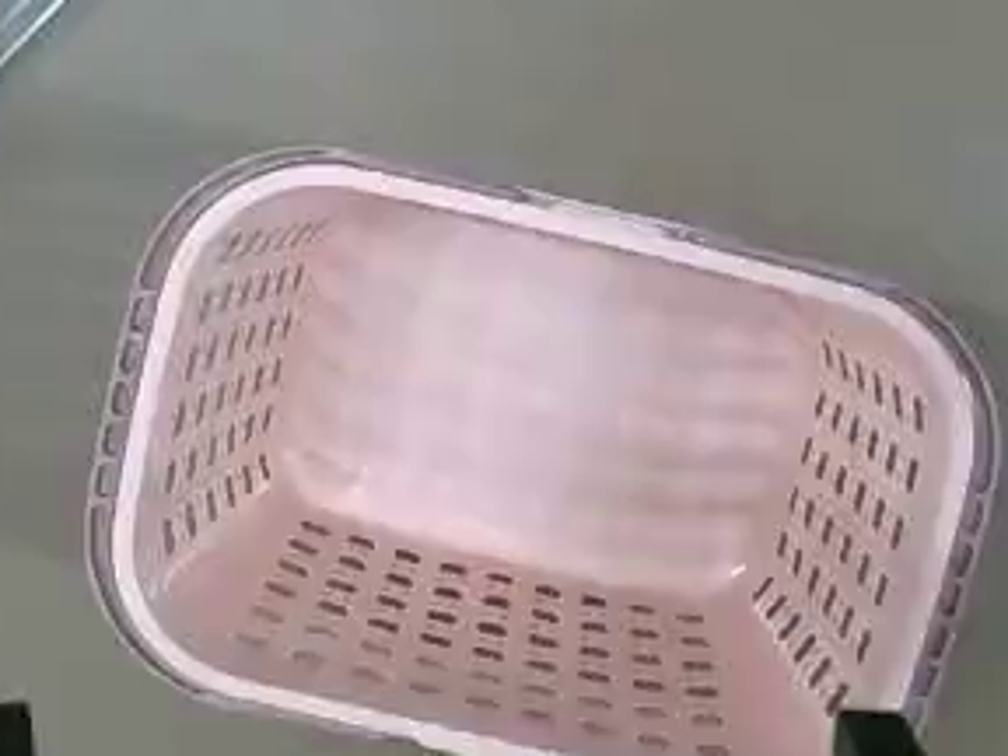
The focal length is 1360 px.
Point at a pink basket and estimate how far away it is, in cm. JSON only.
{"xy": [582, 495], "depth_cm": 63.7}
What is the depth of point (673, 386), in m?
0.629
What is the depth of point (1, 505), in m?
0.653
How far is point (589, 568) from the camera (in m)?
0.639
